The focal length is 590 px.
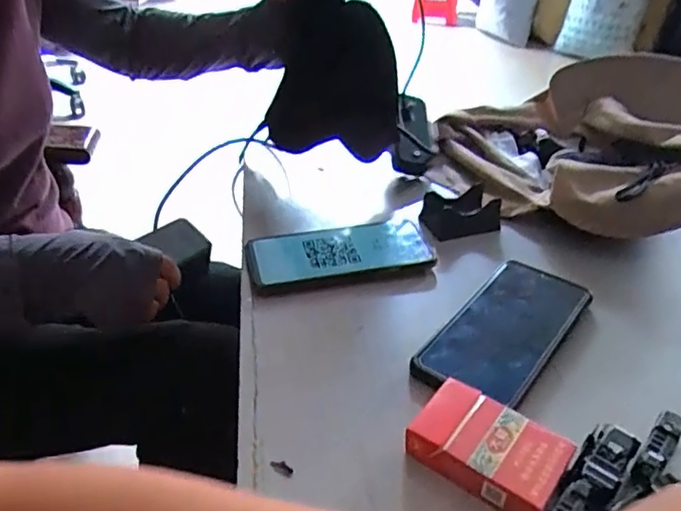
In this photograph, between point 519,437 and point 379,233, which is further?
point 379,233

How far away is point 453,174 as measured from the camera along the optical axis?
27.04 inches

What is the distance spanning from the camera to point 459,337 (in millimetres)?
447

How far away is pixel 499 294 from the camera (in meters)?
0.488

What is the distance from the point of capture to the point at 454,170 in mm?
688

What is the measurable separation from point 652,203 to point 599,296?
0.100 meters

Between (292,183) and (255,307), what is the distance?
0.267 m

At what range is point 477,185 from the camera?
59.6 cm

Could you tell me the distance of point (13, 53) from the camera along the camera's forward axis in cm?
65.1

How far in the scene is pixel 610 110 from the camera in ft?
2.158

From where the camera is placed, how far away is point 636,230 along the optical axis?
54.2 cm

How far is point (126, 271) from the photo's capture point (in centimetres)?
51.8

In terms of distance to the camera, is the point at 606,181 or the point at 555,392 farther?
the point at 606,181

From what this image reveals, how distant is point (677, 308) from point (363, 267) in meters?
0.274

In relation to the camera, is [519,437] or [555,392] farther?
[555,392]

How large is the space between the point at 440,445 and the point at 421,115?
1.389 feet

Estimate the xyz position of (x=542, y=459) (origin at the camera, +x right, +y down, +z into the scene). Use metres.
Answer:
(0.119, 0.121, 0.346)

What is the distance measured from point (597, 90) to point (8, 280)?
66.6 cm

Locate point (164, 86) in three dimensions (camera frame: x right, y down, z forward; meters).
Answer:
(-0.686, -0.656, 2.271)

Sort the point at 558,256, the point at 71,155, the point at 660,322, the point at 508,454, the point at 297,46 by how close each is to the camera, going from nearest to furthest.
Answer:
the point at 508,454 < the point at 660,322 < the point at 558,256 < the point at 297,46 < the point at 71,155

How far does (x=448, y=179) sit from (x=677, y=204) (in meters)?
0.239

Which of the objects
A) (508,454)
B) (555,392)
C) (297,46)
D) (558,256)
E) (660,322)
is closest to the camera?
(508,454)

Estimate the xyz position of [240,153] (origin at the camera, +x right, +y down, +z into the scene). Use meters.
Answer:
(-0.120, -0.123, 0.702)
